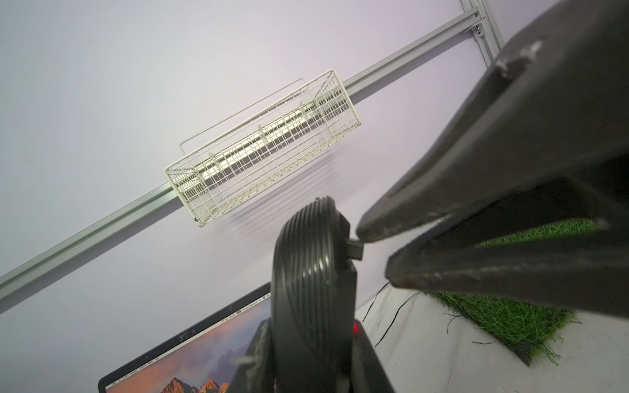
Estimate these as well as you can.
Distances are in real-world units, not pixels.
Please determine how far apart the point at 162,46 and the point at 231,197 are.
The actual distance between the point at 162,46 and the point at 231,197 is close to 28.3cm.

How much more distant from the viewpoint is the point at 423,355 than the point at 280,299?
The range offset of the point at 423,355 beyond the point at 280,299 is 28.8cm.

Please tell me the depth of the point at 231,197 as seen from the camera.
The distance from the camera to the point at 231,197 is 48.4cm.

How far does the point at 339,73 lie from the point of view of this shot?
Looking through the camera, the point at 339,73 is about 51.6cm away.

Determine whether the point at 322,174 is positioned at a distance of less than 35cm from the camera. True or false?
false

How long would a straight line from the point at 127,10 to the point at 339,73 be?
A string stretched from the point at 127,10 to the point at 339,73 would measure 39.6cm.

Distance of the point at 127,10 from the lens?
The distance from the camera to the point at 127,10 is 43.0cm.

From where this photo was taken, how far away is the point at 162,46?
The photo places the point at 162,46 at a depth of 44.4cm.

